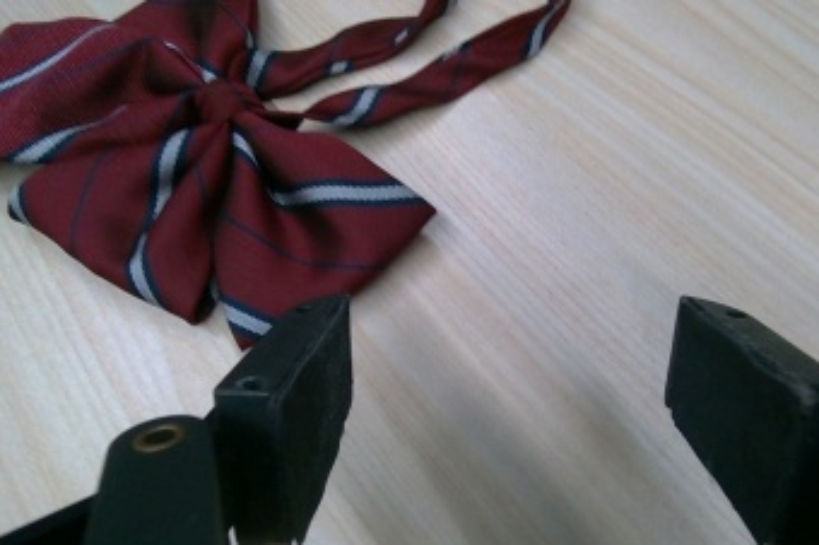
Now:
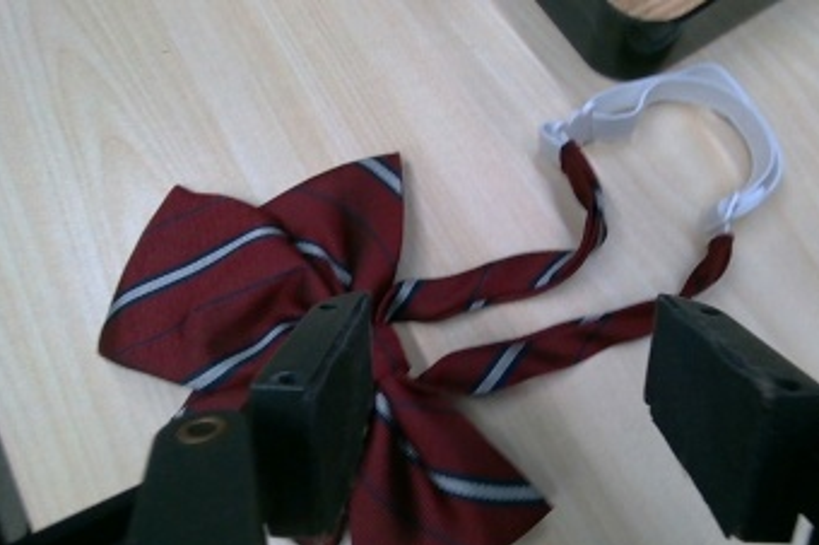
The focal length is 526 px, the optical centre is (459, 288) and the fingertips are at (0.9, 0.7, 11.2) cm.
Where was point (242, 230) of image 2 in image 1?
[79, 33]
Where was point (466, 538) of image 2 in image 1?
[353, 253]
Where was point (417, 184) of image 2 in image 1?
out of view
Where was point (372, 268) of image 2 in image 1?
[219, 32]
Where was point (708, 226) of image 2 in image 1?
out of view
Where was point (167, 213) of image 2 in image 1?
[4, 41]
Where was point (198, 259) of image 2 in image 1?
[35, 65]
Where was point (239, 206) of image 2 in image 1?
[80, 18]
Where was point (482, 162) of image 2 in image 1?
out of view
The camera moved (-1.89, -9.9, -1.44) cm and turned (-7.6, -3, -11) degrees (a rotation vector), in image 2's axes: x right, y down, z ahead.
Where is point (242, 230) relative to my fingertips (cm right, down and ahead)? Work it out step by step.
Match in image 1: (79, 33)
Lens distortion: small
With the camera's turn undone = (79, 33) rotated by (7.6, 3, 11) degrees = (153, -120)
Shift in y = -120 - 230 = -350 px
Pixels from centre = -120 - 288 = -408 px
Depth = (focal length * move down - pixels from centre * move ahead) / shift = (526 * (-9.9) - (-408) * (-1.44)) / (-350) = (-5207.4 - 587.52) / (-350) = -5794.92 / (-350) = 16.6 cm
Right of the camera = (x - centre x) * depth / focal length = (242 - 459) * 16.6 / 526 = -6.8 cm
Down from the camera = (y - centre y) * depth / focal length = (230 - 288) * 16.6 / 526 = -1.8 cm
From the fingertips = (right, down, depth) - fingertips = (-6.8, -1.8, 16.6) - (0.9, 0.7, 11.2) = (-7.7, -2.5, 5.4) cm
Between the fingers? no
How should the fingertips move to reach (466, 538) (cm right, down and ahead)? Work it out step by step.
Match in image 1: (353, 253)
Lens distortion: small
With the camera's turn undone = (353, 253) rotated by (7.6, 3, 11) degrees = (395, 166)
Shift in y = 166 - 538 = -372 px
Pixels from centre = 166 - 288 = -122 px
Depth = (focal length * move down - pixels from centre * move ahead) / shift = (526 * (-9.9) - (-122) * (-1.44)) / (-372) = (-5207.4 - 175.68) / (-372) = -5383.08 / (-372) = 14.5 cm
Right of the camera = (x - centre x) * depth / focal length = (466 - 459) * 14.5 / 526 = 0.2 cm
Down from the camera = (y - centre y) * depth / focal length = (538 - 288) * 14.5 / 526 = 6.9 cm
From the fingertips = (right, down, depth) - fingertips = (0.2, 6.9, 14.5) - (0.9, 0.7, 11.2) = (-0.7, 6.2, 3.3) cm
Between the fingers? no
